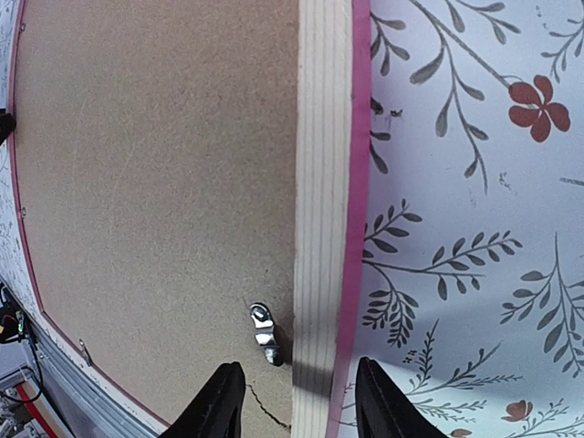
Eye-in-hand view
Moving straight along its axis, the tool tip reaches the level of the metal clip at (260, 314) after two centimetres.
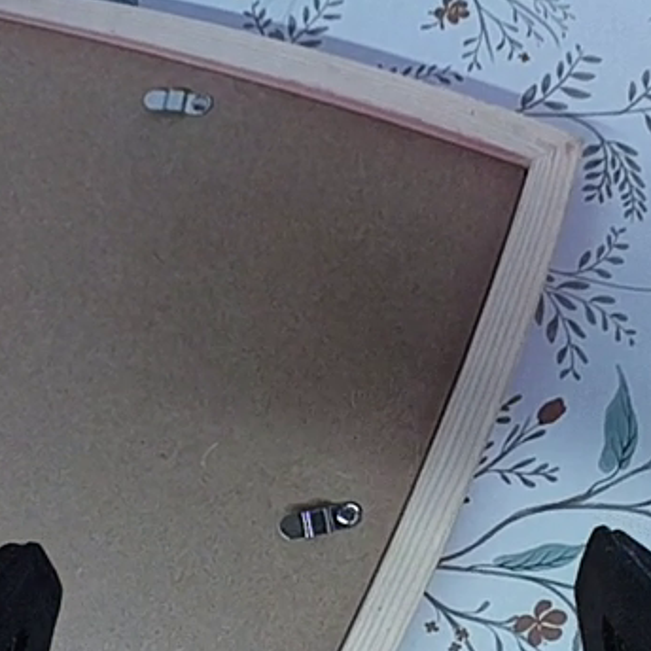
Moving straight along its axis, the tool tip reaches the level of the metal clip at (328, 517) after six centimetres.
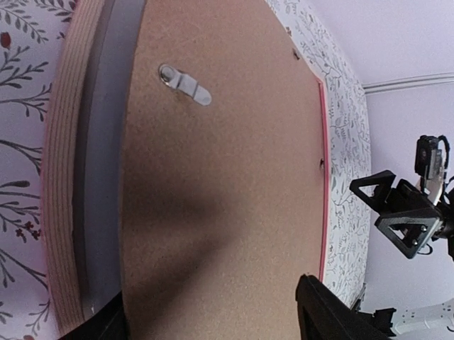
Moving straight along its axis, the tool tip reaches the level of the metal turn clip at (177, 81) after six centimetres.
